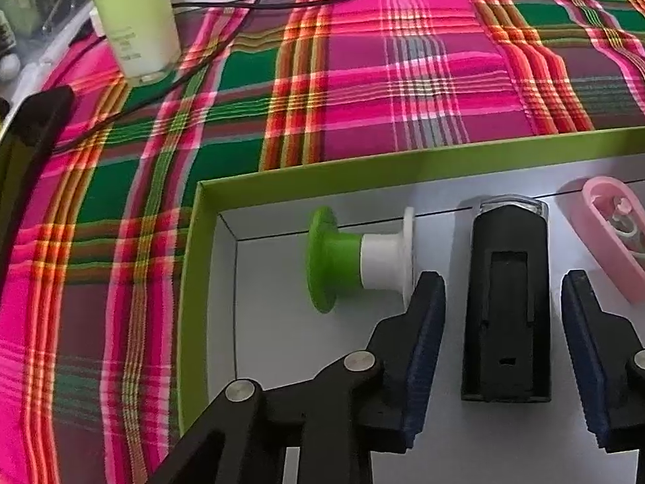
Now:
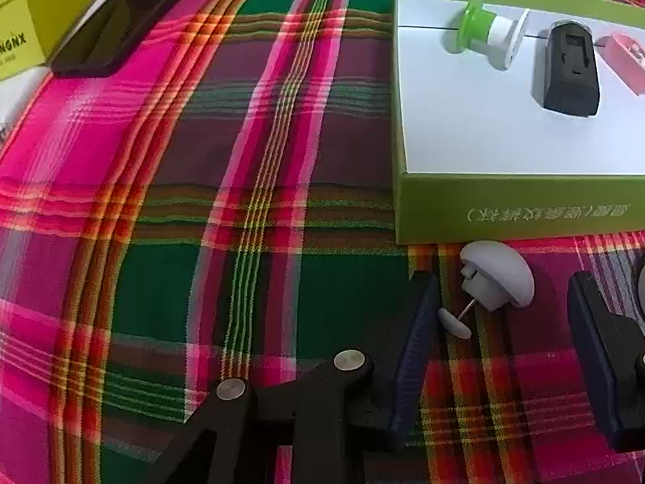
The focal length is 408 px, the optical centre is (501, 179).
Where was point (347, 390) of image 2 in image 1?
on the gripper
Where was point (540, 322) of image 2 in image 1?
out of view
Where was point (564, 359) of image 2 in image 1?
out of view
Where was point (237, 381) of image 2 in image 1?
on the gripper
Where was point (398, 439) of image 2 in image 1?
on the gripper
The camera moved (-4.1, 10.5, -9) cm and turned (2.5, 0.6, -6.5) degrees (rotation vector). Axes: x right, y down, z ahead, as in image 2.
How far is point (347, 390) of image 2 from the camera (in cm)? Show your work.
Match in image 1: it moves with the camera, so can't triangulate
Estimated depth ≈ 6.7 cm
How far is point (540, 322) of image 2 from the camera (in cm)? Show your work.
Match in image 1: out of view, so can't triangulate
Estimated depth ≈ 12.8 cm
